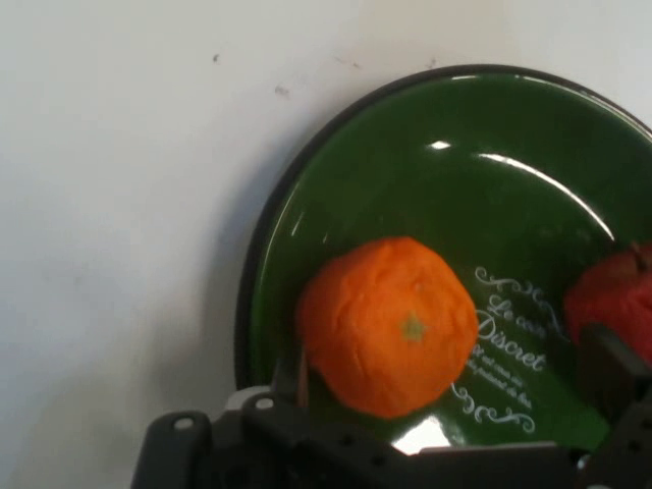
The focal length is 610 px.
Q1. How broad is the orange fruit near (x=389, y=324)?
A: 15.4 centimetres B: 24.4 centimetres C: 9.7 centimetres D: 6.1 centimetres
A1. D

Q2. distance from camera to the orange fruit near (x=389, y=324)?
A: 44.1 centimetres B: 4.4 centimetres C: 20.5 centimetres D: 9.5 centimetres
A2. C

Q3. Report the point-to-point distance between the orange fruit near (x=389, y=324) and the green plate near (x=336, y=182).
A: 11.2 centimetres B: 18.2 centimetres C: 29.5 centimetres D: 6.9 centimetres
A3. D

